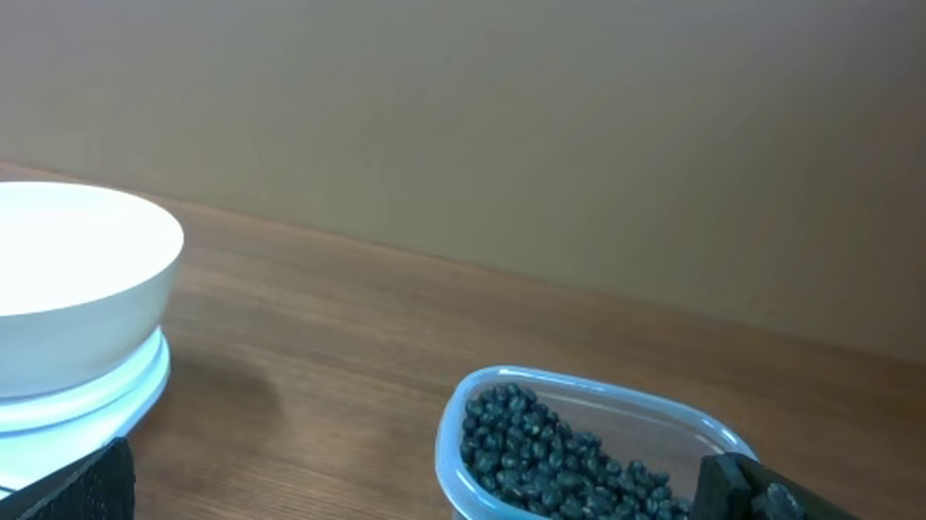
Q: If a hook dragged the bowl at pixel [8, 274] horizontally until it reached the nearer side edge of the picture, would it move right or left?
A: left
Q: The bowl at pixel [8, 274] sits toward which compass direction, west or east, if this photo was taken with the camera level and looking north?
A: west
